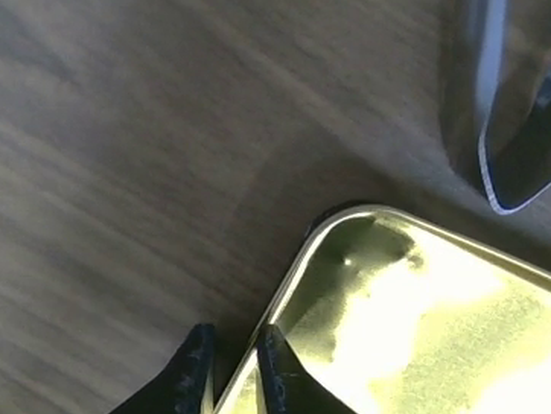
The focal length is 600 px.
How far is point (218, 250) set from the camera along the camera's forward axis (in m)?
0.142

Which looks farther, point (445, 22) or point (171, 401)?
point (445, 22)

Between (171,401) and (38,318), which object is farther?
(38,318)

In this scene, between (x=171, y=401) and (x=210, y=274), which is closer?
(x=171, y=401)

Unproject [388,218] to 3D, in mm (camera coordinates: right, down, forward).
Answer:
(26, 3, 140)

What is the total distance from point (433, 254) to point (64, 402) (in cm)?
10.3

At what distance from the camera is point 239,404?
6.00 inches

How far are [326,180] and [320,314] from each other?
33mm

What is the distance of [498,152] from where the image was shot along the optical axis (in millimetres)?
137

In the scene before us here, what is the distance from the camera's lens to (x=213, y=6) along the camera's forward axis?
127 mm

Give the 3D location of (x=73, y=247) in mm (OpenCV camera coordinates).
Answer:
(-49, 10, 141)

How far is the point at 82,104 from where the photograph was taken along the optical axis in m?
0.131

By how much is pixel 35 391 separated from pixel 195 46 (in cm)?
9.8

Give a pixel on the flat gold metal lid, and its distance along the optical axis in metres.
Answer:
[512, 356], 0.150 metres

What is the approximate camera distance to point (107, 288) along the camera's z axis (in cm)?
14.4

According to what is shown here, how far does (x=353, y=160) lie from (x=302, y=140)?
13 millimetres

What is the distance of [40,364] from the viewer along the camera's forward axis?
0.150 metres

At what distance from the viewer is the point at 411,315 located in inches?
5.77
